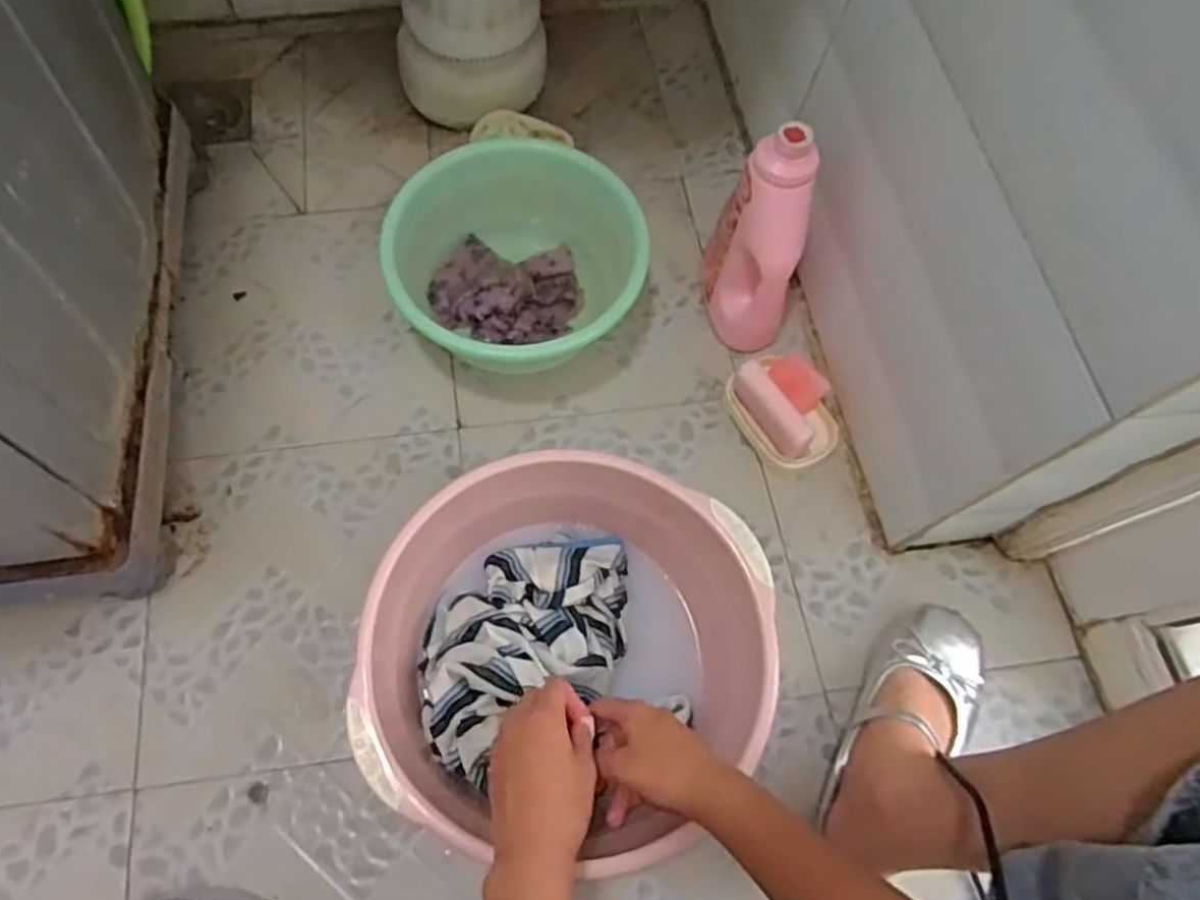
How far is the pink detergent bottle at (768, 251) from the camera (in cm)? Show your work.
Edges: (798, 121), (727, 348)
Actual size ≈ 23.6 cm
Apparent size = √((798 − 727)² + (348 − 121)²) = 238 px
Focal length ≈ 740 px
Depth = focal length × actual size / apparent size = 740 × 23.6 / 238 = 73.4 cm
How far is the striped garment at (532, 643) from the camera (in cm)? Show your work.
Edges: (422, 728), (627, 557)
Actual size ≈ 22.6 cm
Apparent size = √((627 − 422)² + (728 − 557)²) = 267 px
Depth = focal length × actual size / apparent size = 740 × 22.6 / 267 = 62.6 cm
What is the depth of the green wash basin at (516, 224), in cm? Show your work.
Edges: (378, 255), (651, 255)
Actual size ≈ 28.2 cm
Apparent size = 651 − 378 = 273 px
Depth = focal length × actual size / apparent size = 740 × 28.2 / 273 = 76.4 cm
